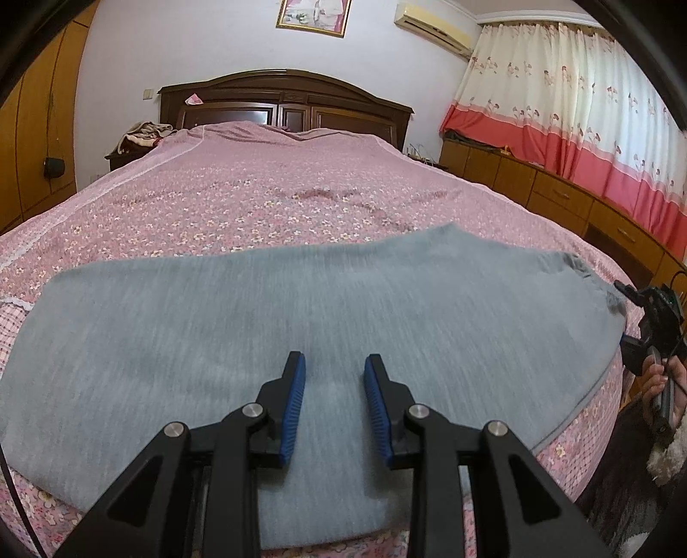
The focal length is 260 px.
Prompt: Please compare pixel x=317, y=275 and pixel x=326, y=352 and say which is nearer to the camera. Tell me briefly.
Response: Pixel x=326, y=352, I think.

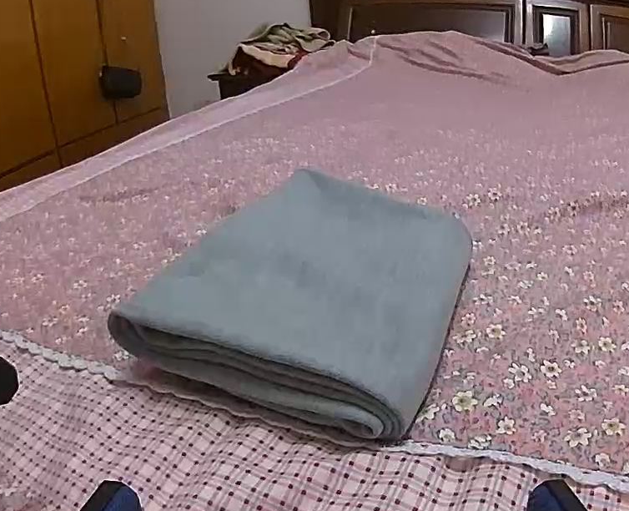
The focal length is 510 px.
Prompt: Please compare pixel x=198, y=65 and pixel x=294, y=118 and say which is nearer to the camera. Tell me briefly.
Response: Pixel x=294, y=118, I think.

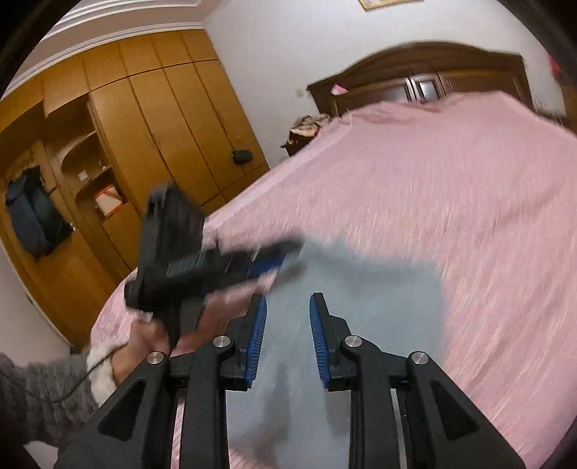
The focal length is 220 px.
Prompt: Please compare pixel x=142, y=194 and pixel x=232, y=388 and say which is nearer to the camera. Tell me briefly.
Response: Pixel x=232, y=388, I think.

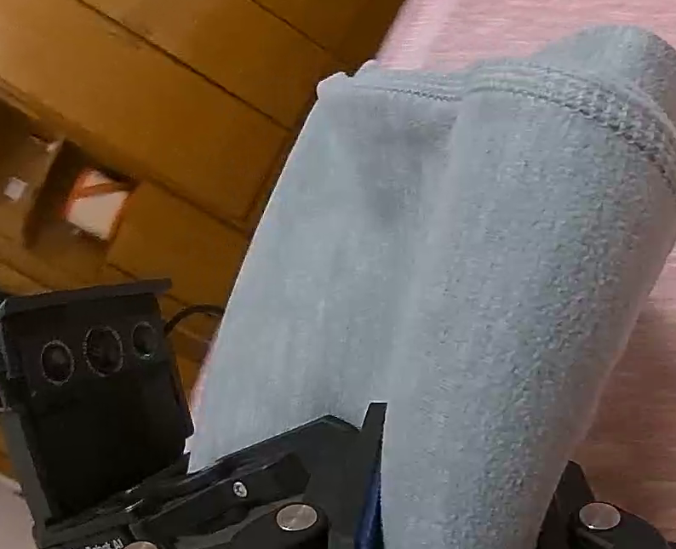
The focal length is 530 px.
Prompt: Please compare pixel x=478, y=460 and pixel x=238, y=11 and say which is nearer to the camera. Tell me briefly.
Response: Pixel x=478, y=460, I think.

